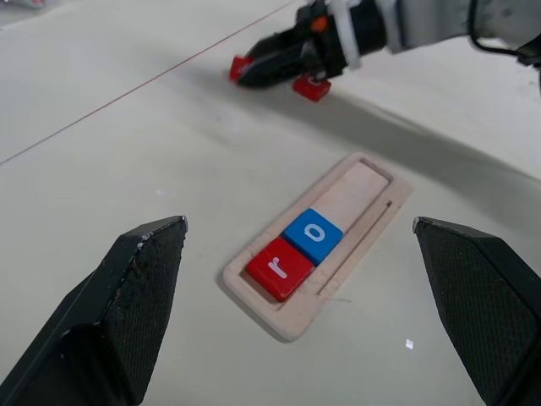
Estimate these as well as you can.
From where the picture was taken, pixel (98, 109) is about 253 mm away.
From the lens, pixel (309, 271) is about 203 mm away.
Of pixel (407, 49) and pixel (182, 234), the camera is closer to pixel (182, 234).
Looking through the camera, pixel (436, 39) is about 261 mm away.
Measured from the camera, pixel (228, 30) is 352 mm away.
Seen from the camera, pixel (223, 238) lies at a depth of 211 mm.
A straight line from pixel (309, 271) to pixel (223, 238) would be 57 mm long.
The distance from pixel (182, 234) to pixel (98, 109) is 203 mm.
